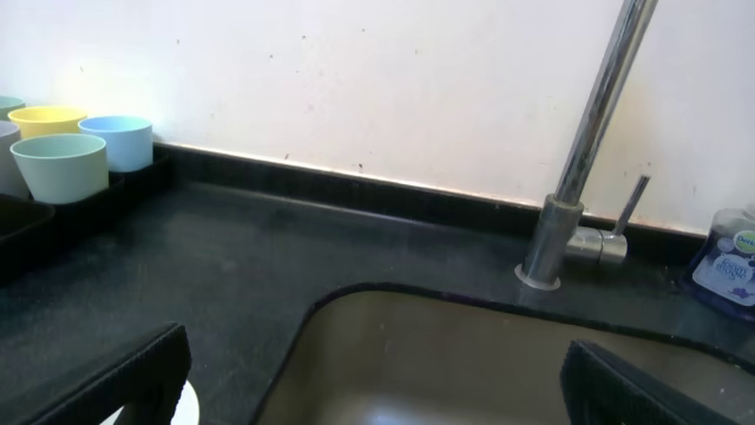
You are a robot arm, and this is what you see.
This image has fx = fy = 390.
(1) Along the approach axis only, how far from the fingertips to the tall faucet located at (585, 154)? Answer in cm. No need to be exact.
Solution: 28 cm
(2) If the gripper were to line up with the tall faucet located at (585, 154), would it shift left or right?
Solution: right
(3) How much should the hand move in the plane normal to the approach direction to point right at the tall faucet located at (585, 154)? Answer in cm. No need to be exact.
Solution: 19 cm to the right / 4 cm down
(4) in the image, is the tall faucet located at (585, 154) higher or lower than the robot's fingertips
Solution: higher
